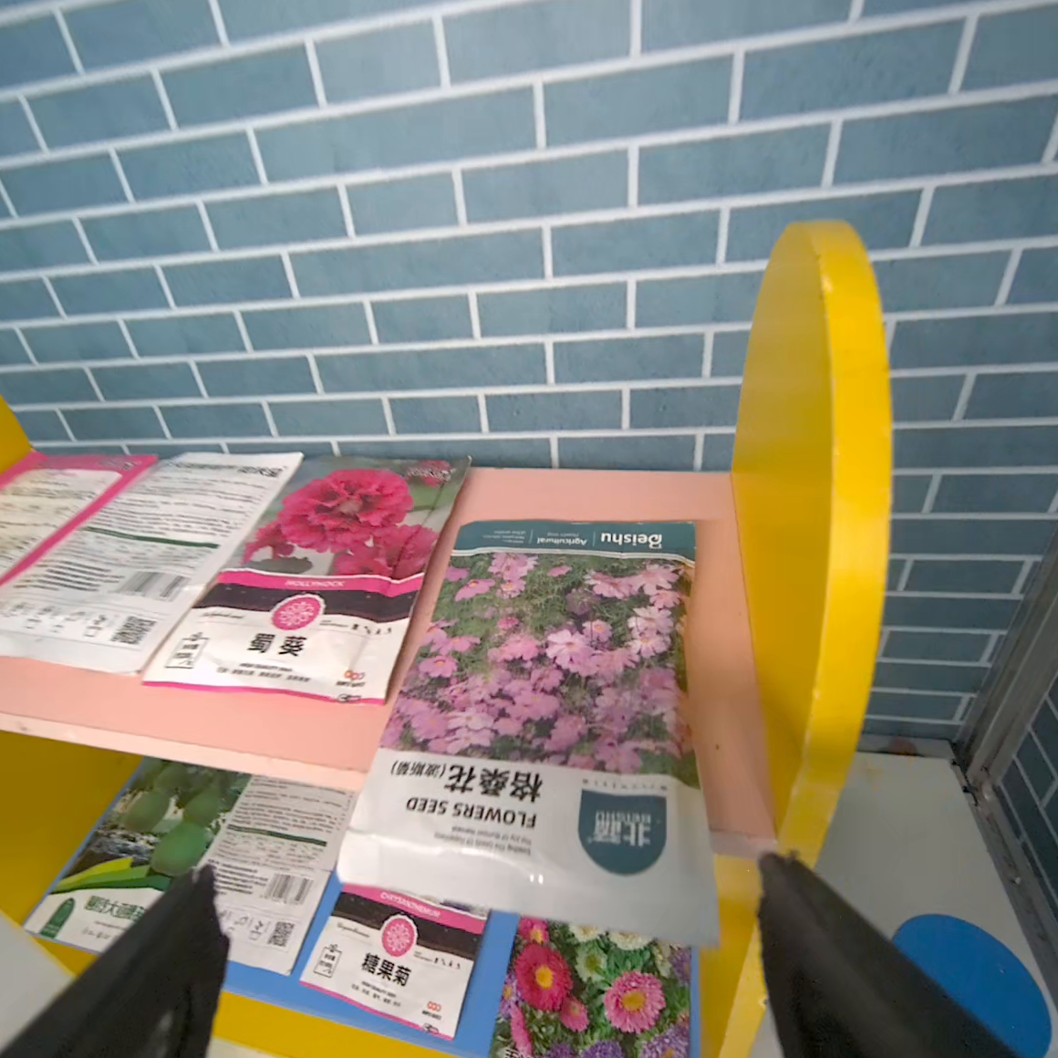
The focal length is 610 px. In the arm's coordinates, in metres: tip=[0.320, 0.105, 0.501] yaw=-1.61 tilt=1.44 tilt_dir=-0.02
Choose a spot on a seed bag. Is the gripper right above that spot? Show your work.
Seed bag: at (536, 710)
Going straight down, the gripper lands: below the picture
Gap right in the picture ≈ 0.011 m
Gap up in the picture ≈ 0.107 m
Picture right, in the arm's axes = (cos(yaw), sin(yaw)) = (cos(-1.61), sin(-1.61)) = (-0.039, -0.999)
Picture up, in the arm's axes = (-sin(yaw), cos(yaw)) = (0.999, -0.039)
Move = gap right · picture right + gap up · picture up = 0.011 · (-0.039, -0.999) + 0.107 · (0.999, -0.039) = (0.106, -0.015) m
New position = tip + move = (0.320, 0.105) + (0.106, -0.015) = (0.426, 0.090) m
Distance to move = √(0.106² + (-0.015)²) = 0.107 m
Lined up (within 0.02 m)? 0.107 ≥ 0.02, so no
